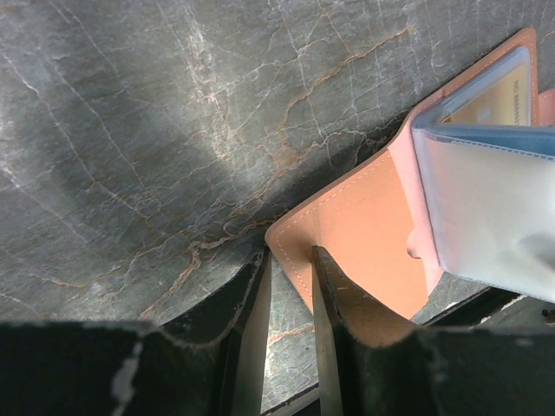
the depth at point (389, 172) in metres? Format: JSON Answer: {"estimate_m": 0.153}
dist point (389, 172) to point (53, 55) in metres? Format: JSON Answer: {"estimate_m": 0.119}
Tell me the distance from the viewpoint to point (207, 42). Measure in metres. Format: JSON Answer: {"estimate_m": 0.110}
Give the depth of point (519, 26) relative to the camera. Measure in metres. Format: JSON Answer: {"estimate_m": 0.166}
